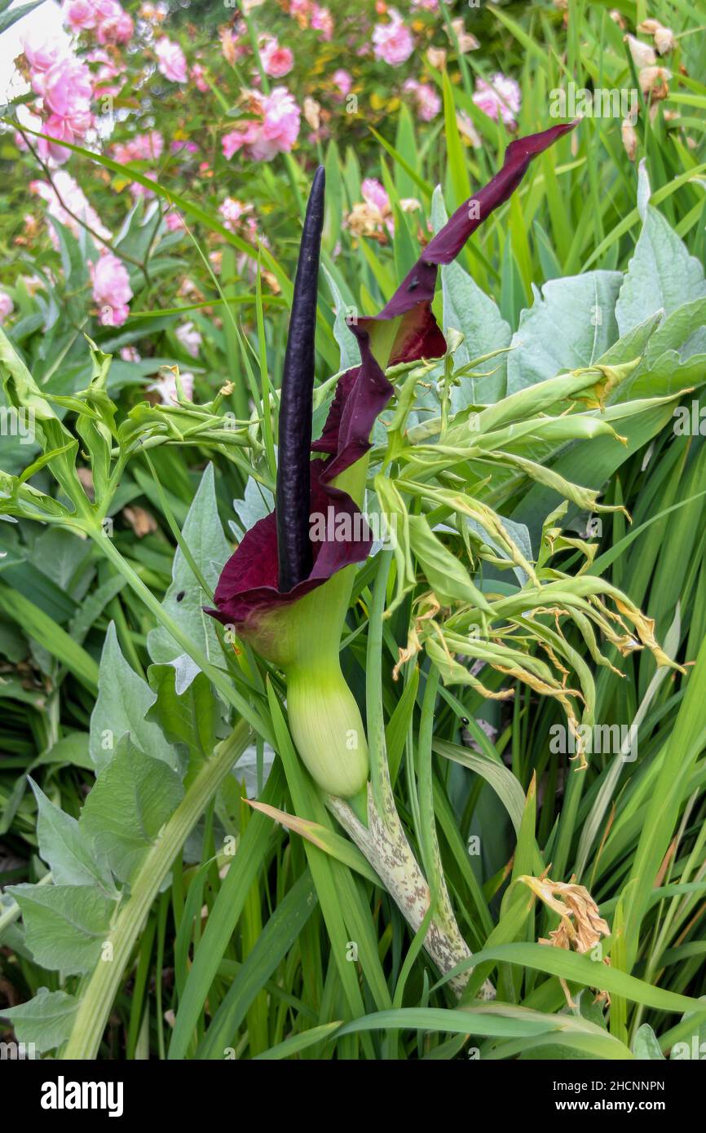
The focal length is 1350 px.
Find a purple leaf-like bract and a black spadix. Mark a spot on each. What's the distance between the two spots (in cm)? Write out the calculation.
Purple leaf-like bract: pixel (363, 408), depth ~ 80.9 cm
Black spadix: pixel (297, 403), depth ~ 82.8 cm
Gap across the image ~ 4.0 cm
Depth gap = 82.8 - 80.9 = 1.9 cm
Distance = sqrt(gap across the image**2 + depth gap**2) = sqrt(4.0**2 + 1.9**2) = 4.4 cm
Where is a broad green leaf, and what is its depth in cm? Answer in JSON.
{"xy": [188, 584], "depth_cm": 107.7}
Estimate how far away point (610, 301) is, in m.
1.22
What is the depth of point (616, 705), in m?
1.17
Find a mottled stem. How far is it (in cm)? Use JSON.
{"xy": [408, 885], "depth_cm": 91.2}
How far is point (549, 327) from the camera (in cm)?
118.7
